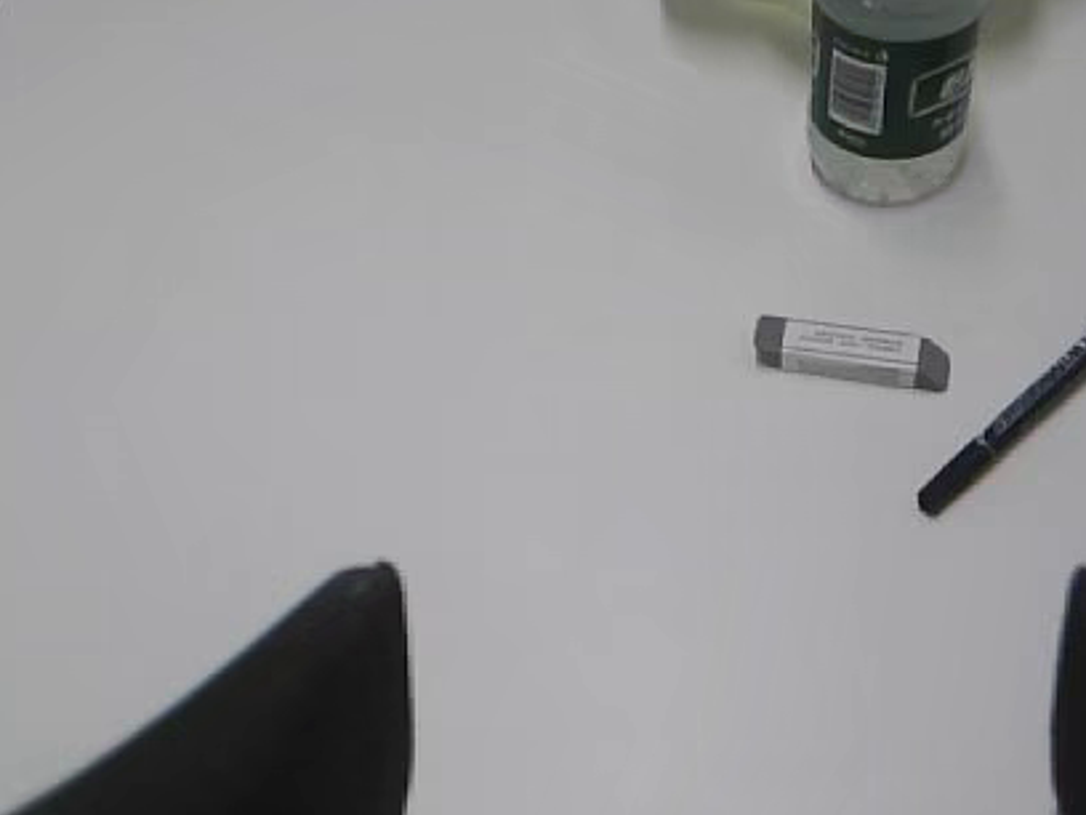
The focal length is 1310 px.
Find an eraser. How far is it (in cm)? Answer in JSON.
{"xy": [895, 358], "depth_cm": 43.1}
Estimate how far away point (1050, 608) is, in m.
0.38
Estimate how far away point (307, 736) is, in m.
0.10
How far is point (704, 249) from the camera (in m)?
0.48
